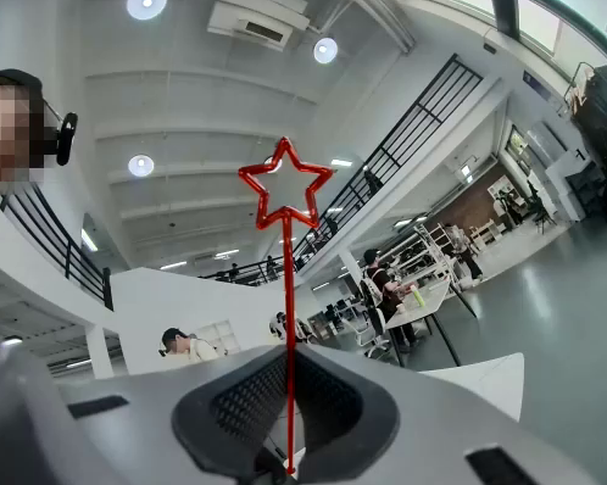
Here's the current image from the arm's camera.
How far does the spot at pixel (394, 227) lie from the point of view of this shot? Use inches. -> 229.9
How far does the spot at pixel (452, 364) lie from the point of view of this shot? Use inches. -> 55.3
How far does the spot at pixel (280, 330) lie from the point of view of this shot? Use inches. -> 154.4
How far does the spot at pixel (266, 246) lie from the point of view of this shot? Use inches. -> 349.0
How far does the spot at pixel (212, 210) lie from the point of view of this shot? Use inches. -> 244.9
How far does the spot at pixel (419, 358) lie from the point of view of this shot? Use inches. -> 76.2
